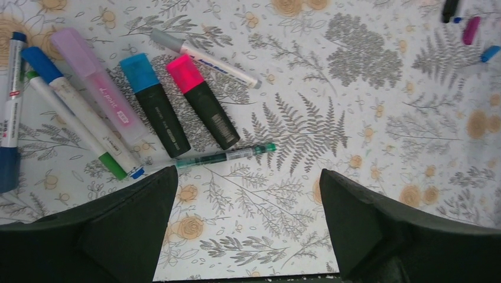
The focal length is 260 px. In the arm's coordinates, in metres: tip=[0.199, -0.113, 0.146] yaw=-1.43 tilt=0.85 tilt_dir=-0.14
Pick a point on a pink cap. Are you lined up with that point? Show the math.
Pink cap: pixel (181, 68)
Going straight down, the gripper lands at: (212, 153)
Offset right in the image: about -0.032 m
Offset up in the image: about 0.087 m
Image right, in the arm's axes = (cos(yaw), sin(yaw)) = (cos(-1.43), sin(-1.43)) = (0.140, -0.990)
Image up, in the arm's axes = (-sin(yaw), cos(yaw)) = (0.990, 0.140)
Move = offset right * image right + offset up * image up = -0.032 * (0.140, -0.990) + 0.087 * (0.990, 0.140) = (0.082, 0.044) m
Goal = tip + move = (0.199, -0.113) + (0.082, 0.044) = (0.281, -0.069) m
Length of the move = sqrt(0.082^2 + 0.044^2) = 0.093 m
Lined up (within 0.02 m)? 0.093 >= 0.02, so no
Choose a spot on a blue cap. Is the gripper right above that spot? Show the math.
Blue cap: pixel (136, 66)
Going straight down, the gripper lands at: (212, 153)
Offset right in the image: about -0.073 m
Offset up in the image: about 0.086 m
Image right, in the arm's axes = (cos(yaw), sin(yaw)) = (cos(-1.43), sin(-1.43)) = (0.140, -0.990)
Image up, in the arm's axes = (-sin(yaw), cos(yaw)) = (0.990, 0.140)
Move = offset right * image right + offset up * image up = -0.073 * (0.140, -0.990) + 0.086 * (0.990, 0.140) = (0.075, 0.084) m
Goal = tip + move = (0.199, -0.113) + (0.075, 0.084) = (0.274, -0.029) m
Length of the move = sqrt(0.075^2 + 0.084^2) = 0.113 m
Lined up (within 0.02 m)? 0.113 >= 0.02, so no
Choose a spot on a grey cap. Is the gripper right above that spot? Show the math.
Grey cap: pixel (159, 36)
Going straight down, the gripper lands at: (212, 153)
Offset right in the image: about -0.053 m
Offset up in the image: about 0.119 m
Image right, in the arm's axes = (cos(yaw), sin(yaw)) = (cos(-1.43), sin(-1.43)) = (0.140, -0.990)
Image up, in the arm's axes = (-sin(yaw), cos(yaw)) = (0.990, 0.140)
Move = offset right * image right + offset up * image up = -0.053 * (0.140, -0.990) + 0.119 * (0.990, 0.140) = (0.110, 0.069) m
Goal = tip + move = (0.199, -0.113) + (0.110, 0.069) = (0.309, -0.044) m
Length of the move = sqrt(0.110^2 + 0.069^2) = 0.130 m
Lined up (within 0.02 m)? 0.130 >= 0.02, so no
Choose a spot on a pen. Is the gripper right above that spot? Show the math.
Pen: pixel (39, 85)
Going straight down, the gripper lands at: (212, 153)
Offset right in the image: about -0.153 m
Offset up in the image: about 0.066 m
Image right, in the arm's axes = (cos(yaw), sin(yaw)) = (cos(-1.43), sin(-1.43)) = (0.140, -0.990)
Image up, in the arm's axes = (-sin(yaw), cos(yaw)) = (0.990, 0.140)
Move = offset right * image right + offset up * image up = -0.153 * (0.140, -0.990) + 0.066 * (0.990, 0.140) = (0.044, 0.161) m
Goal = tip + move = (0.199, -0.113) + (0.044, 0.161) = (0.243, 0.048) m
Length of the move = sqrt(0.044^2 + 0.161^2) = 0.167 m
Lined up (within 0.02 m)? 0.167 >= 0.02, so no
